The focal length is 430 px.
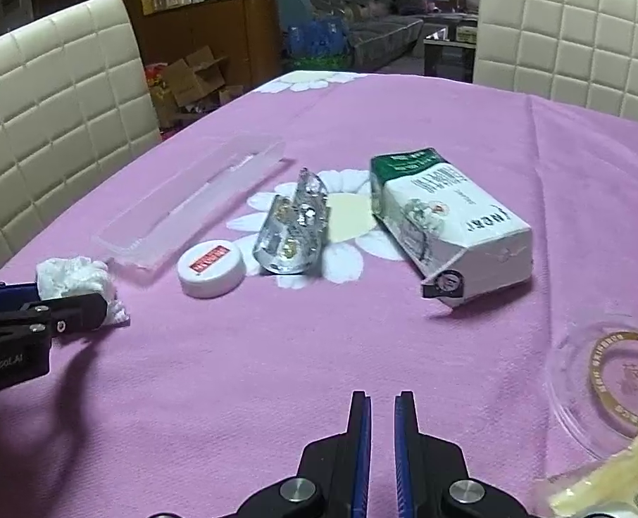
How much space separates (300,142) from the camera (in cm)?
39.4

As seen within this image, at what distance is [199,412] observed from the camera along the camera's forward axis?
0.174 m

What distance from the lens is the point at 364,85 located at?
539mm

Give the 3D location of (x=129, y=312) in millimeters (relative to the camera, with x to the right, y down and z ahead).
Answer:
(-108, 27, 230)

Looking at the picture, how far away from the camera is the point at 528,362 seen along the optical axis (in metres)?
0.175

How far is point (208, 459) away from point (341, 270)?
0.408 ft

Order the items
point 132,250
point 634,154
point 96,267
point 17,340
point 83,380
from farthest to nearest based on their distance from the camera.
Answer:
point 634,154 > point 132,250 > point 96,267 > point 83,380 > point 17,340

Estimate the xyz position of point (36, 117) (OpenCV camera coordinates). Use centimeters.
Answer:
(-40.3, -20.7, 49.5)

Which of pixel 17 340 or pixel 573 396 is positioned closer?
pixel 17 340

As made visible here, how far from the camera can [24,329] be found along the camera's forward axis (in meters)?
0.142

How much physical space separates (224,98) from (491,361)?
7.697 feet

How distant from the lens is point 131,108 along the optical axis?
2.058 feet

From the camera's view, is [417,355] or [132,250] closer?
[417,355]

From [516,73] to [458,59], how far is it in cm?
260.5

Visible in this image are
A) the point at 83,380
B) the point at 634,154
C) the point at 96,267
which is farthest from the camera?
the point at 634,154

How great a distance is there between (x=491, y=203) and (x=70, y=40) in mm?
628

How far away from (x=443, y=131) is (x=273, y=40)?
2121 mm

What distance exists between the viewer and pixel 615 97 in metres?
0.559

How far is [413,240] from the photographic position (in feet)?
0.734

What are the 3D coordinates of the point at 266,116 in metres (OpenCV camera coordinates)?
(-0.062, -0.161, 0.471)

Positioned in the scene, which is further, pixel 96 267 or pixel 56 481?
pixel 96 267

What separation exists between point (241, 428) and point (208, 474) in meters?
0.024

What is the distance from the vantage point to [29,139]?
1.615 ft
